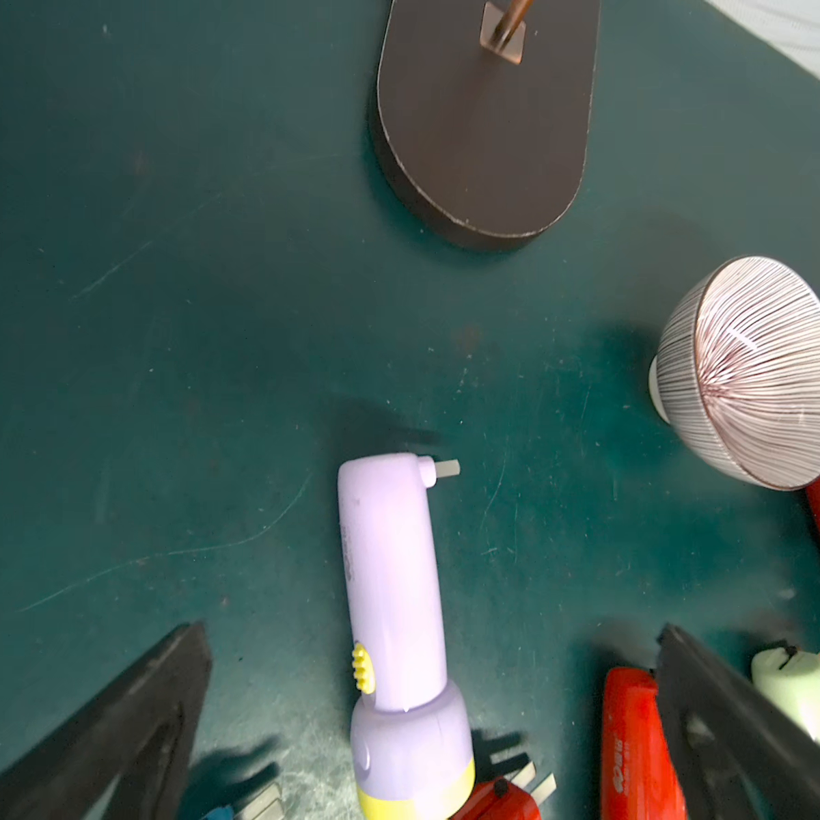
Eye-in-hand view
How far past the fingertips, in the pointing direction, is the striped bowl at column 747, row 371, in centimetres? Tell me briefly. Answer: Still 18.8 centimetres.
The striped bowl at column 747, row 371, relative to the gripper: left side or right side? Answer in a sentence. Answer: That's right.
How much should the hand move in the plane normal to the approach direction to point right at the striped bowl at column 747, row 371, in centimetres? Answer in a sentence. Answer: Shift 18.8 centimetres to the right and 2.3 centimetres down.
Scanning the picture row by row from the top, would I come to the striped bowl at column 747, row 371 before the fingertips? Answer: Yes.
